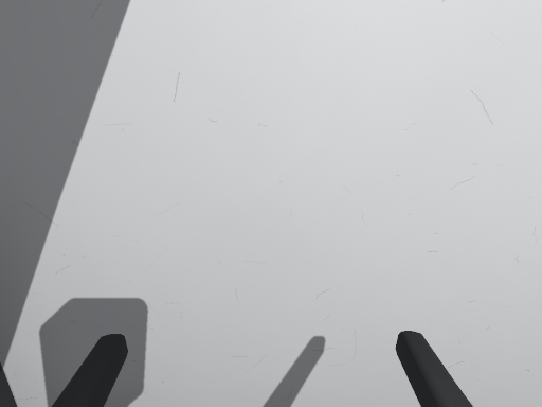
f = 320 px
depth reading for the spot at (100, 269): 14.1 centimeters
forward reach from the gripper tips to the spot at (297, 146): 3.6 centimeters
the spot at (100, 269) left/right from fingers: left by 7.1 centimeters
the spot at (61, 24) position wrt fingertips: left by 6.1 centimeters / up by 9.3 centimeters / forward by 3.7 centimeters
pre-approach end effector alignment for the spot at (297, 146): right by 1.3 centimeters / up by 5.5 centimeters
